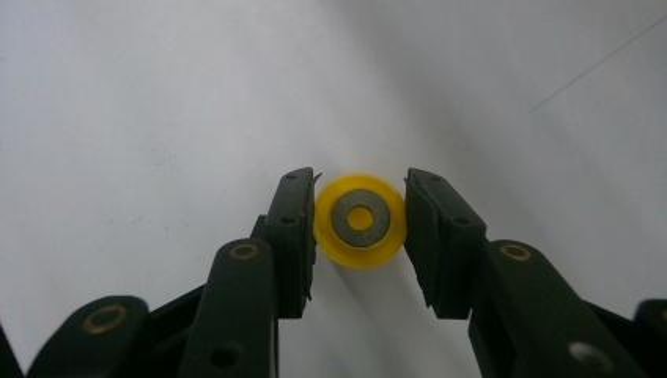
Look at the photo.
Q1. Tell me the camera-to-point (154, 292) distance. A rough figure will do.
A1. 13cm

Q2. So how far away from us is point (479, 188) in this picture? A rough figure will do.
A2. 13cm

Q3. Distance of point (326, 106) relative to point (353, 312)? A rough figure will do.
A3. 8cm

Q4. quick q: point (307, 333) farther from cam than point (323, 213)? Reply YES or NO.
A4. YES

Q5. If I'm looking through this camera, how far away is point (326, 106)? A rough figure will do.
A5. 14cm

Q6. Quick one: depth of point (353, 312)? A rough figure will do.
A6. 12cm

